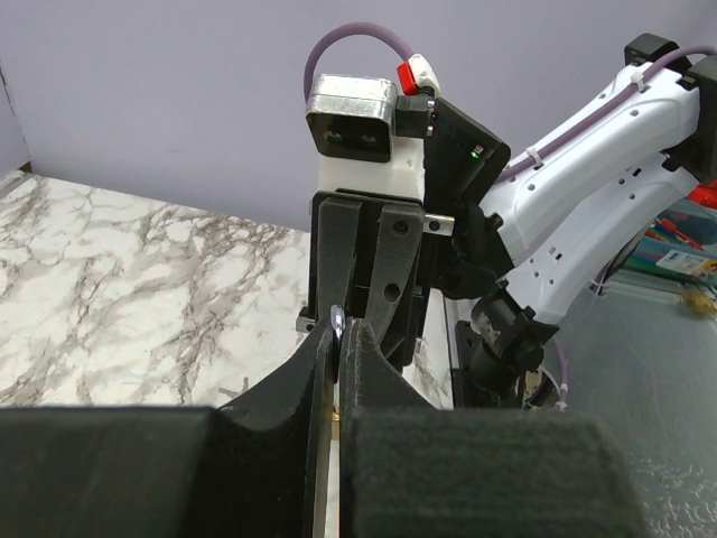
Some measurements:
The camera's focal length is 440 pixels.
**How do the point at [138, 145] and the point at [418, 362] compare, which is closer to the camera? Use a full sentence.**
Looking at the point at [138, 145] and the point at [418, 362], what sits nearer the lens is the point at [418, 362].

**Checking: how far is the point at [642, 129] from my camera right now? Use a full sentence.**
The range from the camera to the point at [642, 129] is 13.2 in.

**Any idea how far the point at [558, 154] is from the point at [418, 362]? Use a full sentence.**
From the point at [558, 154] to the point at [418, 362] it is 12.9 in.

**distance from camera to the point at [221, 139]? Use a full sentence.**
Seen from the camera, the point at [221, 139] lies at a depth of 28.3 in.

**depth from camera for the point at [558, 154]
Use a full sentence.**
The point at [558, 154] sits 14.0 in from the camera.

